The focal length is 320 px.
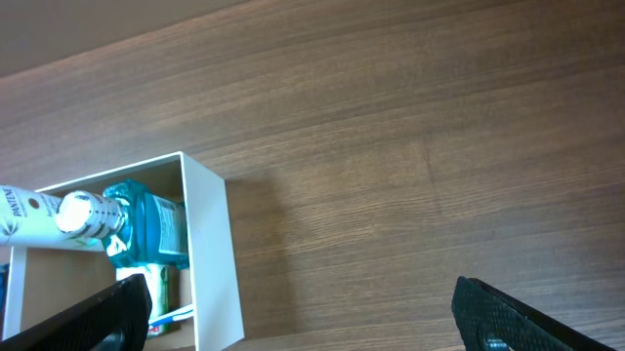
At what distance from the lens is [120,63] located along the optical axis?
49.2cm

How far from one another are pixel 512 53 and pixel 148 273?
50.8 centimetres

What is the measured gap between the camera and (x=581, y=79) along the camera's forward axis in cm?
36.9

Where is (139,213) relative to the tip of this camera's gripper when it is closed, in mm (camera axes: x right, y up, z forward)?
(-143, 2, 170)

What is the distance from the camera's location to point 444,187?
0.357 meters

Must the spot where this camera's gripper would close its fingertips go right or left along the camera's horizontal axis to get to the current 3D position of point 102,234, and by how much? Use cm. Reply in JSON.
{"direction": "left", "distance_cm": 15.6}

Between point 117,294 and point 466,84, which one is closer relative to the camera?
point 117,294

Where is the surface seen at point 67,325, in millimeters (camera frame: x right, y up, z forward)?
(-48, -30, 62)

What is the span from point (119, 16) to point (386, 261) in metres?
0.508

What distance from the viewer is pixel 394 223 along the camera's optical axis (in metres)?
0.354

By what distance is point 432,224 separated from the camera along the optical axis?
347 mm

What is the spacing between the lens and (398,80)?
0.406 m

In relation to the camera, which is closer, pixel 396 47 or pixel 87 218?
pixel 87 218

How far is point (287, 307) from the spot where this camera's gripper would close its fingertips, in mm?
275

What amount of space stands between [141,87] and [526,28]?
1.759 feet

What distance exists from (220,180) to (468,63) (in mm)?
343

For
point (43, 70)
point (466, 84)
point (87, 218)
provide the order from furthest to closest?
point (43, 70)
point (466, 84)
point (87, 218)

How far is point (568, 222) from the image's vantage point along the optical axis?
326mm

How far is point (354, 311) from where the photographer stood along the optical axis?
13.14 inches

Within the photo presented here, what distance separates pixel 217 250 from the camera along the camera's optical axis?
1.072 feet

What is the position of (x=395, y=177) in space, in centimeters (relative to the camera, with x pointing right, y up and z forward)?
(10.1, -0.4, 36.9)

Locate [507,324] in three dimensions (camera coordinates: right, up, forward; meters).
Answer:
(0.045, -0.035, 0.072)

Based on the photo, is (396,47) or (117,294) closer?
(117,294)

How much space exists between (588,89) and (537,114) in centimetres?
6.6

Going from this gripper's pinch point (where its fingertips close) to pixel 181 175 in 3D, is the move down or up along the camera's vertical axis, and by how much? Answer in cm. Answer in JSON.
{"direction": "up", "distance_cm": 3.4}

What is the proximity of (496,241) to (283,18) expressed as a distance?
0.406 metres

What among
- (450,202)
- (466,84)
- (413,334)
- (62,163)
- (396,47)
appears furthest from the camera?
(62,163)
